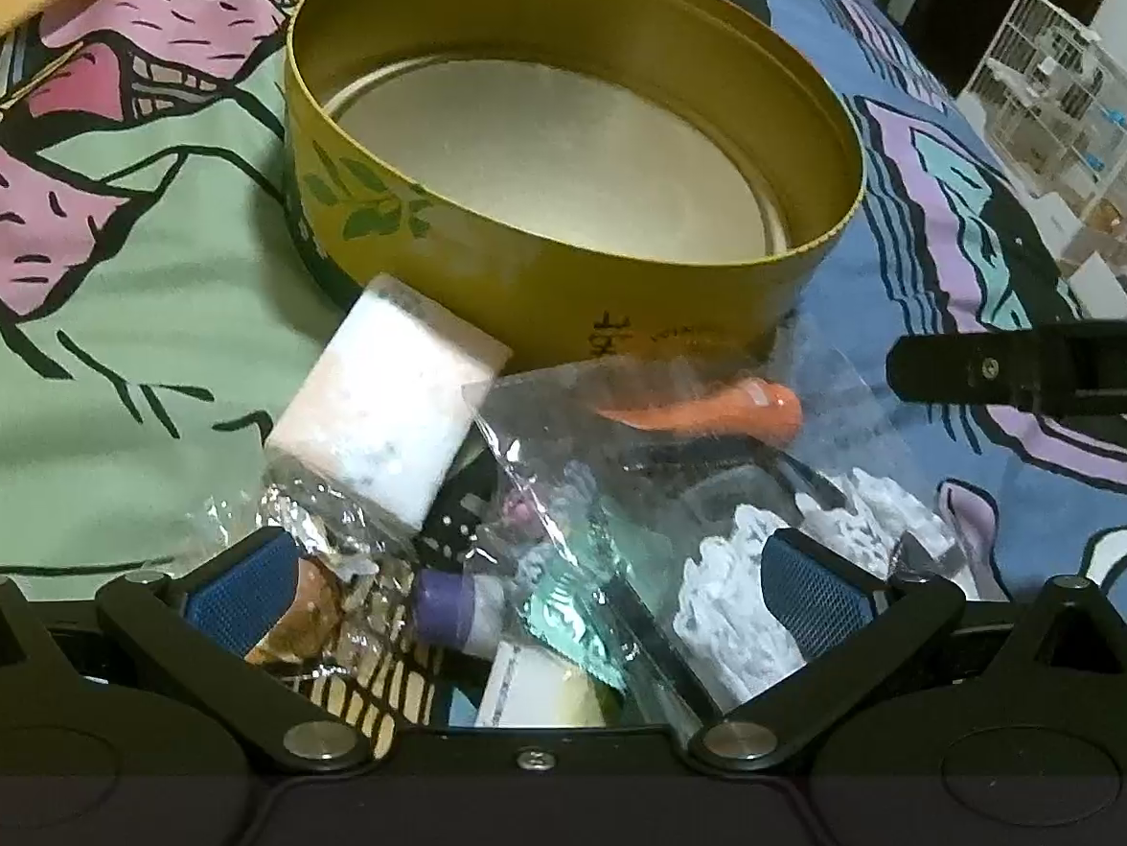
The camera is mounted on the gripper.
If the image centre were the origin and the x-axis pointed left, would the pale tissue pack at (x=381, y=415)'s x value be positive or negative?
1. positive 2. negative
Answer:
1
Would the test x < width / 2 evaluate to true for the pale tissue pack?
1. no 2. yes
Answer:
2
